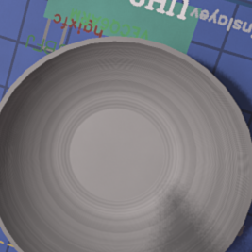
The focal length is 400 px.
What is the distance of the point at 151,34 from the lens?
296mm

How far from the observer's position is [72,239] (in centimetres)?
29.6

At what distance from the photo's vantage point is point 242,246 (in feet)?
1.054

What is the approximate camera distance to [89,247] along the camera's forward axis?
29.6 cm

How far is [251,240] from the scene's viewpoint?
320 mm

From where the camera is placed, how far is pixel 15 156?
281 millimetres

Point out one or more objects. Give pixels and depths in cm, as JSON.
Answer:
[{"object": "bowl", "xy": [119, 166], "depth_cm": 30.8}]

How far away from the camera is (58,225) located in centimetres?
29.7
